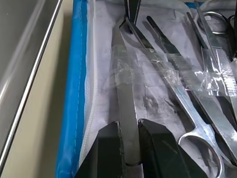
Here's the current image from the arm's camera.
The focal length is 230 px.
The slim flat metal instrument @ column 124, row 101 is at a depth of 11.3 centimeters.
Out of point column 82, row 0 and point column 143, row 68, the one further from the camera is point column 82, row 0.
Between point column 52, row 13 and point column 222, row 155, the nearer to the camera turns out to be point column 222, row 155.
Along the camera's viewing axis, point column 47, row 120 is 13.2 centimeters out.
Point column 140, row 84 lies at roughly 12.7 centimeters from the camera.
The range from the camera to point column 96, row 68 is 14.0 centimeters.
